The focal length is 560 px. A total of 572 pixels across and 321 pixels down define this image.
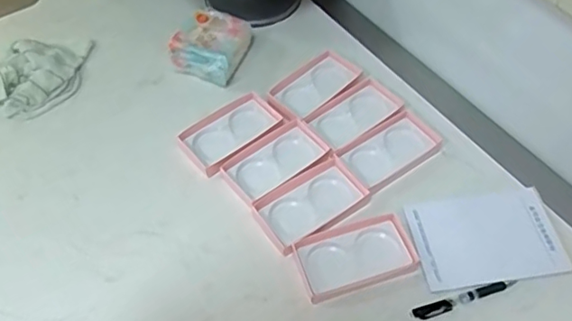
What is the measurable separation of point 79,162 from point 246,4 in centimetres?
41.3

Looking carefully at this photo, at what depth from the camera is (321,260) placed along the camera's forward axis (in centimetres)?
71.7

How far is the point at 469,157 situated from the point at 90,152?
0.56 metres

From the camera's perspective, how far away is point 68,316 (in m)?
0.67

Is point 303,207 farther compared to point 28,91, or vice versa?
point 28,91

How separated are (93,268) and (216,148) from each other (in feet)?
0.78

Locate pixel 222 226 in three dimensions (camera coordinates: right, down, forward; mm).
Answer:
(-83, 87, 733)

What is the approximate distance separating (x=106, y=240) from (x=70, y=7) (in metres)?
0.53

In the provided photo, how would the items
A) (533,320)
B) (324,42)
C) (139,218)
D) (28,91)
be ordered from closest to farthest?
(533,320)
(139,218)
(28,91)
(324,42)

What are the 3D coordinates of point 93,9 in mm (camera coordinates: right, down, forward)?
(-357, -280, 1039)

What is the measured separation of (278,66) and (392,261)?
42.8cm

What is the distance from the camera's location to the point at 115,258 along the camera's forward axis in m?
0.71

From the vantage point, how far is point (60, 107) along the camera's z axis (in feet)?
2.93

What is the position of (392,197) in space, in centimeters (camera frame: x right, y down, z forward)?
(14.9, 5.1, 78.1)

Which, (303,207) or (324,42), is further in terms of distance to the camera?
(324,42)

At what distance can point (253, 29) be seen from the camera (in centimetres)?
99.1

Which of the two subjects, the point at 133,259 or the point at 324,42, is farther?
the point at 324,42

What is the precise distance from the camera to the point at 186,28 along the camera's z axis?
3.082 feet

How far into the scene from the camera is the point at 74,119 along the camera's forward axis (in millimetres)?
877

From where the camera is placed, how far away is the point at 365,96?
0.88 meters

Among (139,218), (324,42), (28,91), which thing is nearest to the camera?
(139,218)

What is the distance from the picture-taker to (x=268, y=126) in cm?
84.8

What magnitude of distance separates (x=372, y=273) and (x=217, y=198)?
22.9 cm
